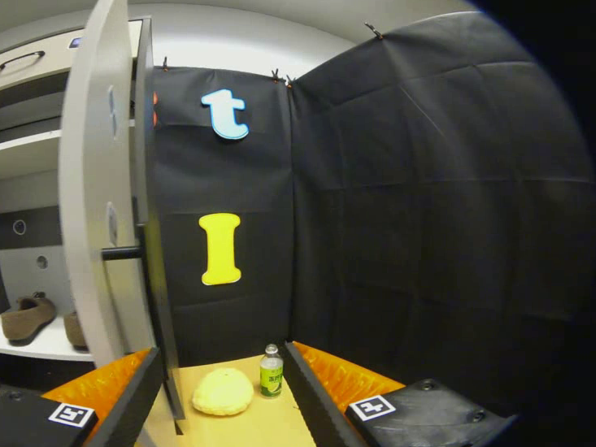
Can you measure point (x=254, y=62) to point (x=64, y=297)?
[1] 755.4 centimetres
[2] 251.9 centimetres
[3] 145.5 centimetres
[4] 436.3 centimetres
3
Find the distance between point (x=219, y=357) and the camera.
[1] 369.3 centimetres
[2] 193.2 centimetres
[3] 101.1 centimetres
3
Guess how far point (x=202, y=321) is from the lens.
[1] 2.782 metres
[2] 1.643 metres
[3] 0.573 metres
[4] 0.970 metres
4
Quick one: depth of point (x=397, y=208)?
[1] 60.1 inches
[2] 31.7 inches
2
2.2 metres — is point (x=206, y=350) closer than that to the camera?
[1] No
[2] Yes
2
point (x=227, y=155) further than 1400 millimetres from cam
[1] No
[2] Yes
1
